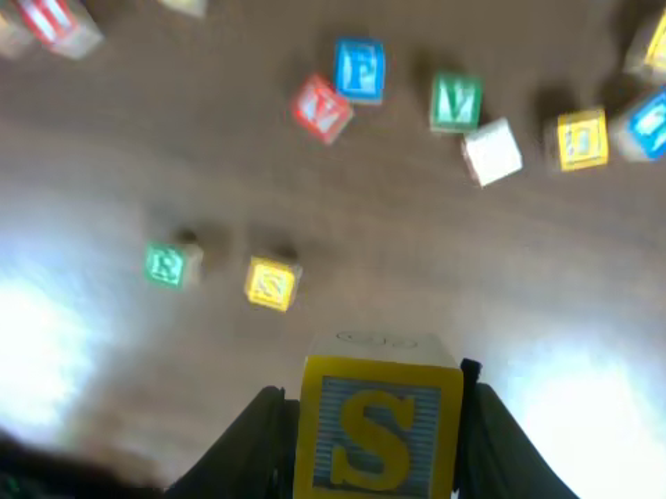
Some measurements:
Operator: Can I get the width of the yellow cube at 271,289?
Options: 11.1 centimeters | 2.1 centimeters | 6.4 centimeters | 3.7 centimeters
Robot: 3.7 centimeters
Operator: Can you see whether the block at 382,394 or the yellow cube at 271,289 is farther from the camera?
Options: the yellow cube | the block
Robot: the yellow cube
